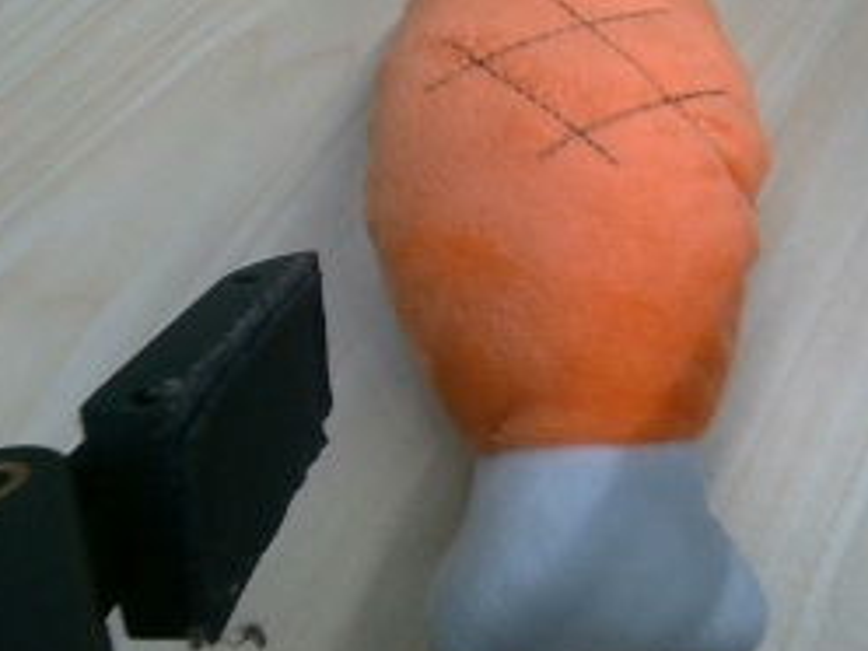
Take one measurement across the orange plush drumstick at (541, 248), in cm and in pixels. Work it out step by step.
Actual span ~ 6.7 cm
Edges: (376, 248), (754, 248)
Span in the image = 754 - 376 = 378 px
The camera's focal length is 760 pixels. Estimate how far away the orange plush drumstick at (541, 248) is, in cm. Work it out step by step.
Distance = focal length * actual span / span in the image = 760 * 6.7 / 378 = 13.5 cm
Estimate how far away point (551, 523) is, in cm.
11.7
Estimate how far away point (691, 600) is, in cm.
11.5
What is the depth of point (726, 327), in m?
0.132
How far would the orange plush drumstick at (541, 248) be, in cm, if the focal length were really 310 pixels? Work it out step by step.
Distance = focal length * actual span / span in the image = 310 * 6.7 / 378 = 5.5 cm
